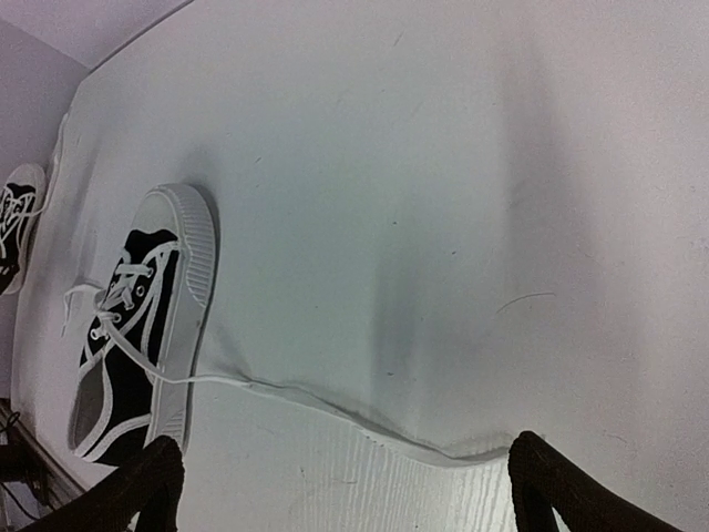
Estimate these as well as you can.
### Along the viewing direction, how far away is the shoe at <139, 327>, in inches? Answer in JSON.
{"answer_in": 9.8}

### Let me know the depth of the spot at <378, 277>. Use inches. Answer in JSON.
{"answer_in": 9.1}

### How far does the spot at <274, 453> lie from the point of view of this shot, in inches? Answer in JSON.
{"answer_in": 9.3}

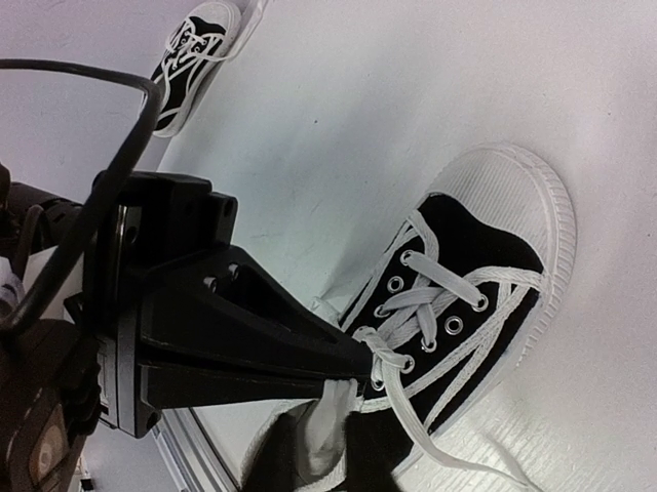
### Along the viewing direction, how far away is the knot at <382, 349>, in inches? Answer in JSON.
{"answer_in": 5.8}

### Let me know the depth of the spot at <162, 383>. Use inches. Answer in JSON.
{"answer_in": 4.1}

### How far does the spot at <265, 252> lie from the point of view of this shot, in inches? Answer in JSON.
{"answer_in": 12.7}

